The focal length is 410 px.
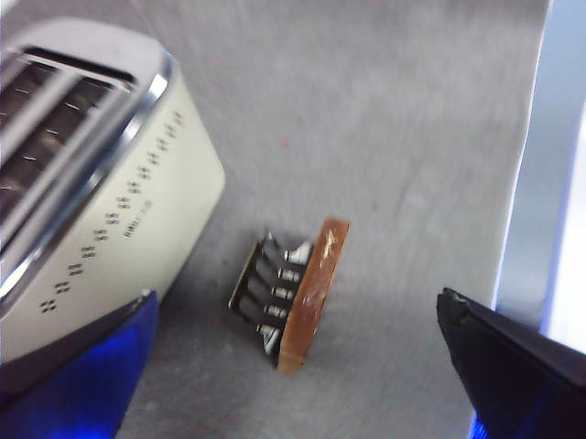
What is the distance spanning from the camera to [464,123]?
478 millimetres

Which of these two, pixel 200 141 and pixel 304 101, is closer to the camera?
pixel 200 141

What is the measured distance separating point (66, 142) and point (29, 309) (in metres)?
0.113

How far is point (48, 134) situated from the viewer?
29.8 centimetres

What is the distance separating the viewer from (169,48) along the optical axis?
584mm

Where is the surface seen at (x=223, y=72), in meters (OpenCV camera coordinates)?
(-0.101, -0.196, 0.553)

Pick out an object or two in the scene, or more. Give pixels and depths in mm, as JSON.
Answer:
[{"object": "toaster", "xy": [102, 209], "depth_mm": 280}, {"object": "bread", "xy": [311, 293], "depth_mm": 268}]

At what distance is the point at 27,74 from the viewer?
32.9 centimetres

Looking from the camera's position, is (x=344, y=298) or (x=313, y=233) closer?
(x=344, y=298)

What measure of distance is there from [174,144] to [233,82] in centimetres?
24.2

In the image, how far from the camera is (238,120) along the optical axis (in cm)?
51.2

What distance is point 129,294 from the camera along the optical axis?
341 millimetres

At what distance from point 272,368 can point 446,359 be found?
0.505ft

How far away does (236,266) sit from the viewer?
1.395 feet

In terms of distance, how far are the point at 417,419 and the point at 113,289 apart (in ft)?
0.984

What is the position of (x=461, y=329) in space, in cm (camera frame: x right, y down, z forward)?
(3.9, 2.6, 10.0)

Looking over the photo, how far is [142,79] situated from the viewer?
0.308 metres

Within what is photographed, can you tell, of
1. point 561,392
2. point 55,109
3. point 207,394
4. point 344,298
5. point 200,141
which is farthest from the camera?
point 344,298
